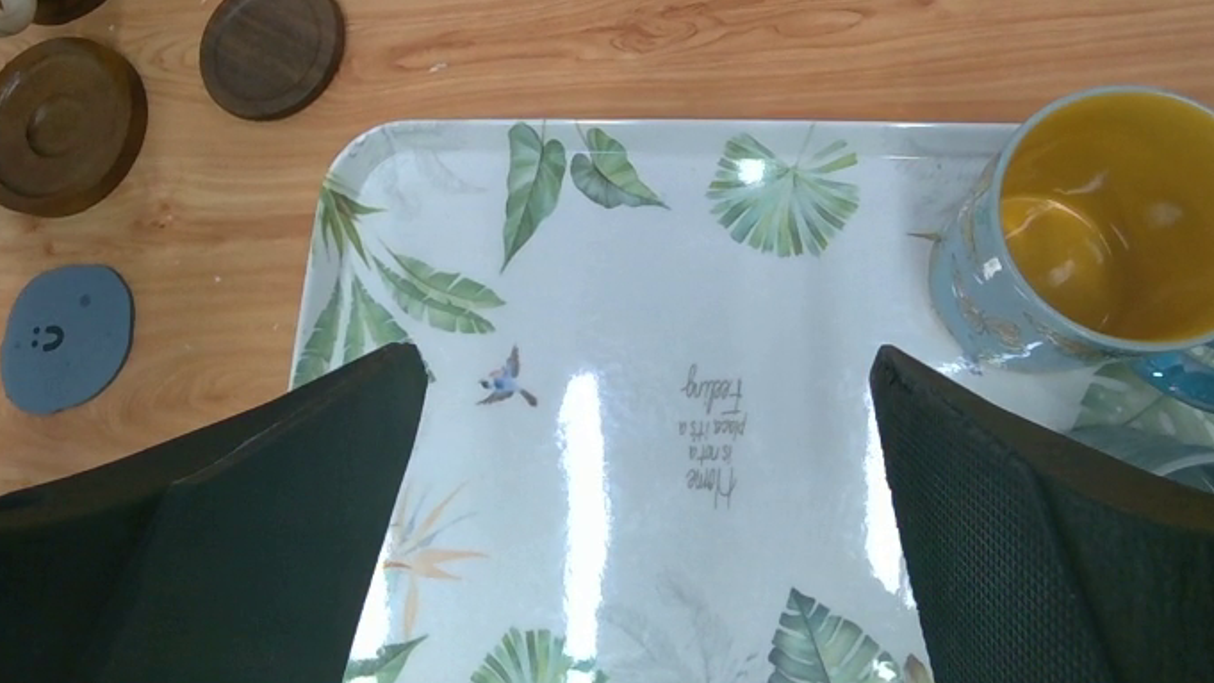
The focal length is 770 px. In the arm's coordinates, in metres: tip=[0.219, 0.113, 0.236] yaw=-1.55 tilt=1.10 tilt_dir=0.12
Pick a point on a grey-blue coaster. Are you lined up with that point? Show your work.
Grey-blue coaster: pixel (68, 330)
Going straight down, the gripper lands at: (745, 407)
Error right in the image ~ -0.381 m
Error up in the image ~ 0.045 m
Image right, in the arm's axes = (cos(yaw), sin(yaw)) = (cos(-1.55), sin(-1.55)) = (0.021, -1.000)
Image up, in the arm's axes = (-sin(yaw), cos(yaw)) = (1.000, 0.021)
Move = error right * image right + error up * image up = -0.381 * (0.021, -1.000) + 0.045 * (1.000, 0.021) = (0.037, 0.382) m
Goal = tip + move = (0.219, 0.113) + (0.037, 0.382) = (0.256, 0.495) m
Distance to move = sqrt(0.037**2 + 0.382**2) = 0.384 m
Lined up (within 0.02 m)? 0.384 >= 0.02, so no
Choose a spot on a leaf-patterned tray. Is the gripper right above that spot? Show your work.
Leaf-patterned tray: pixel (646, 277)
Going straight down, the gripper lands at: (745, 407)
Error right in the image ~ -0.046 m
Error up in the image ~ 0.063 m
Image right, in the arm's axes = (cos(yaw), sin(yaw)) = (cos(-1.55), sin(-1.55)) = (0.021, -1.000)
Image up, in the arm's axes = (-sin(yaw), cos(yaw)) = (1.000, 0.021)
Move = error right * image right + error up * image up = -0.046 * (0.021, -1.000) + 0.063 * (1.000, 0.021) = (0.062, 0.047) m
Goal = tip + move = (0.219, 0.113) + (0.062, 0.047) = (0.281, 0.160) m
Distance to move = sqrt(0.062**2 + 0.047**2) = 0.078 m
Lined up (within 0.02 m)? 0.078 >= 0.02, so no
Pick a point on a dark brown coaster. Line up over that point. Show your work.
Dark brown coaster: pixel (273, 34)
Going straight down, the gripper lands at: (745, 407)
Error right in the image ~ -0.265 m
Error up in the image ~ 0.212 m
Image right, in the arm's axes = (cos(yaw), sin(yaw)) = (cos(-1.55), sin(-1.55)) = (0.021, -1.000)
Image up, in the arm's axes = (-sin(yaw), cos(yaw)) = (1.000, 0.021)
Move = error right * image right + error up * image up = -0.265 * (0.021, -1.000) + 0.212 * (1.000, 0.021) = (0.206, 0.269) m
Goal = tip + move = (0.219, 0.113) + (0.206, 0.269) = (0.425, 0.382) m
Distance to move = sqrt(0.206**2 + 0.269**2) = 0.339 m
Lined up already (within 0.02 m)? 0.339 >= 0.02, so no
